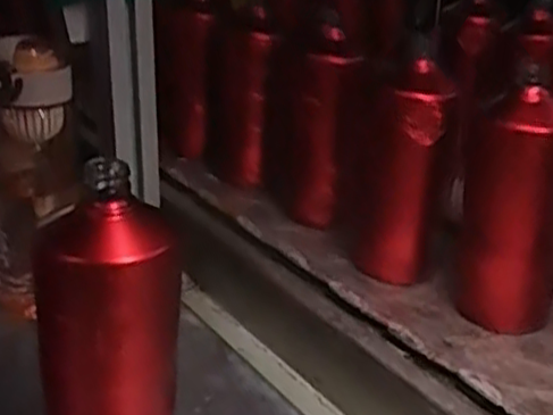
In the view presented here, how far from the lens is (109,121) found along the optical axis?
80.7 centimetres

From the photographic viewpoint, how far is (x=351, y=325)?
653 millimetres

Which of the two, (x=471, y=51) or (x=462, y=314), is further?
(x=471, y=51)

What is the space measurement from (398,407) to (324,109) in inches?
14.24

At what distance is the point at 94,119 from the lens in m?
0.78

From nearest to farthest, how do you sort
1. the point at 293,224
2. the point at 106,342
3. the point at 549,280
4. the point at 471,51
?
the point at 106,342 → the point at 549,280 → the point at 293,224 → the point at 471,51

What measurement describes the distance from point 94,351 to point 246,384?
0.22m

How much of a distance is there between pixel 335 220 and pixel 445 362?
0.28m

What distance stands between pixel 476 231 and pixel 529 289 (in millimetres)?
64

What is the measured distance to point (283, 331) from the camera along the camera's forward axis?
0.72 m

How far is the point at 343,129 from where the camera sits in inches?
33.83

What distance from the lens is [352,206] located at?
85.4 centimetres

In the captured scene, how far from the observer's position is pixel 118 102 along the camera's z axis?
81.3 centimetres

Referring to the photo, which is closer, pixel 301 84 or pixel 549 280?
pixel 549 280

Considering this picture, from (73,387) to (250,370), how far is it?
8.39 inches

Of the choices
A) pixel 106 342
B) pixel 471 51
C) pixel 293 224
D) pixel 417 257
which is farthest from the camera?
pixel 471 51

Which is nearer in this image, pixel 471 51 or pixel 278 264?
pixel 278 264

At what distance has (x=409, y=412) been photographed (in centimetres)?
58.3

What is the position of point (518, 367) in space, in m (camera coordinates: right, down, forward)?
(0.187, 0.124, 0.615)

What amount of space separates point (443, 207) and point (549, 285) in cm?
12.4

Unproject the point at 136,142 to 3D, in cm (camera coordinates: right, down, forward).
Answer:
(-14.5, -6.7, 82.3)

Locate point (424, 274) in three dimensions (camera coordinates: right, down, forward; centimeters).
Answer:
(13.4, 6.1, 72.4)

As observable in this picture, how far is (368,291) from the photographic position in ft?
2.34
